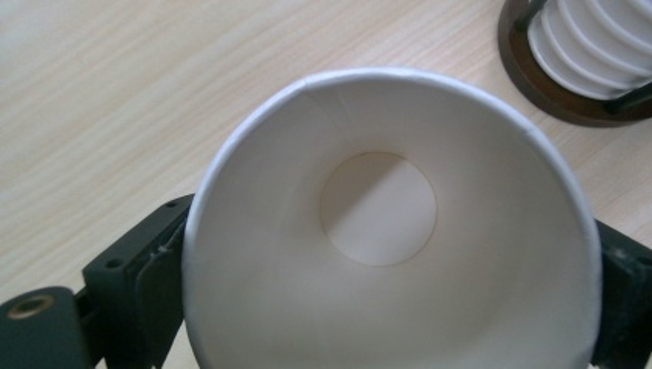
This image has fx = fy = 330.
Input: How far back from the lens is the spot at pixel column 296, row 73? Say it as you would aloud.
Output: twenty centimetres
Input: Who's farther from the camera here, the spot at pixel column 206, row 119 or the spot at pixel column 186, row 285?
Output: the spot at pixel column 206, row 119
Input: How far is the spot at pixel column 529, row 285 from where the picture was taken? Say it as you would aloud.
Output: seven centimetres
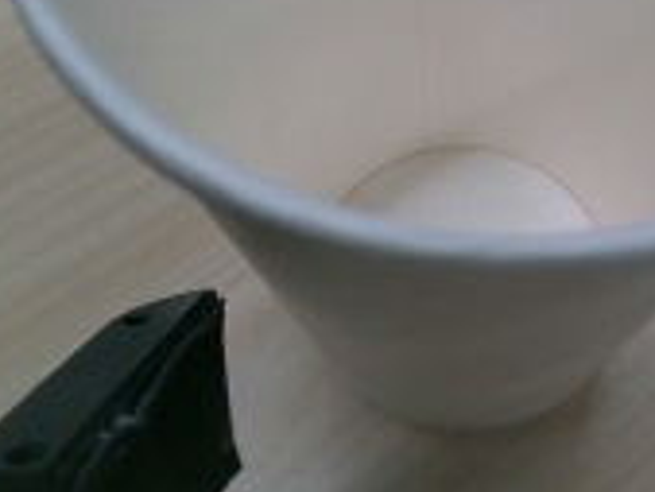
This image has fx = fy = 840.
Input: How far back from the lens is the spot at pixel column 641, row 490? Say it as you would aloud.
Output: fifteen centimetres
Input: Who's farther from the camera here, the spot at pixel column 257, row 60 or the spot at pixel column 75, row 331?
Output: the spot at pixel column 75, row 331
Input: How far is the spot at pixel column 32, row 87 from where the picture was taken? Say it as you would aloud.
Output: twenty centimetres
